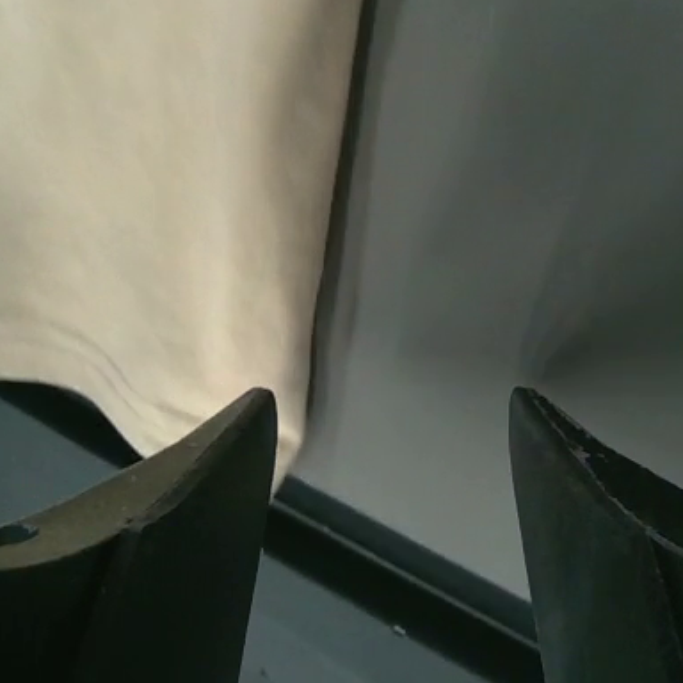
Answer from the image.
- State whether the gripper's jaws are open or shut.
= The jaws are open, with a wide gap between them.
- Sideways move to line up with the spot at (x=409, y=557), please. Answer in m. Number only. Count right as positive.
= 0.004
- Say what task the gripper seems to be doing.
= The gripper seems to be handling or reaching for a piece of fabric.
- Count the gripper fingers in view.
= Two fingers
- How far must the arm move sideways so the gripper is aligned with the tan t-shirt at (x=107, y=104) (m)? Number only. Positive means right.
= -0.071
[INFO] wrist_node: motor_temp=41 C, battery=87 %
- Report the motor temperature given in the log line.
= 41 C
